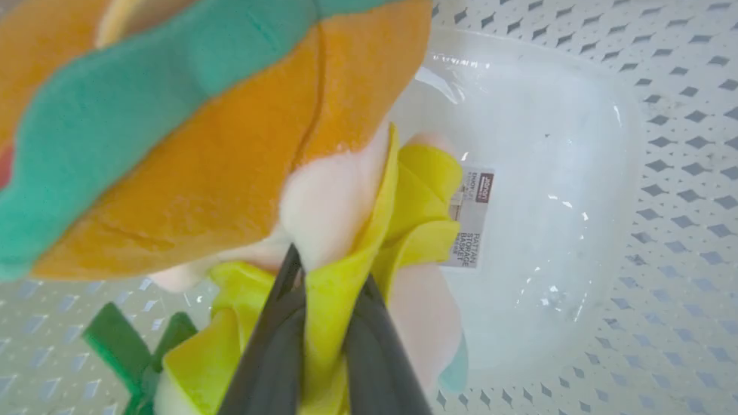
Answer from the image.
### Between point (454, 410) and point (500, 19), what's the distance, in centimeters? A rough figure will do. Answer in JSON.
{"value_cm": 20}

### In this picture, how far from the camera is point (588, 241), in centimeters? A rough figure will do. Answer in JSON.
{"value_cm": 22}

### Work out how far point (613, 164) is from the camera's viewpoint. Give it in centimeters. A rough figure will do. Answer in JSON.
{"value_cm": 21}

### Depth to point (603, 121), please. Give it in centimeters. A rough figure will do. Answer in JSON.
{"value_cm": 21}

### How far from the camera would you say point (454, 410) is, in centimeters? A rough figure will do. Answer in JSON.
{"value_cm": 21}

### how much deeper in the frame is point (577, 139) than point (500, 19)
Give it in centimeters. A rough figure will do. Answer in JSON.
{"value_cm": 4}

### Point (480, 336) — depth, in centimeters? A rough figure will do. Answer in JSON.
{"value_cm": 23}

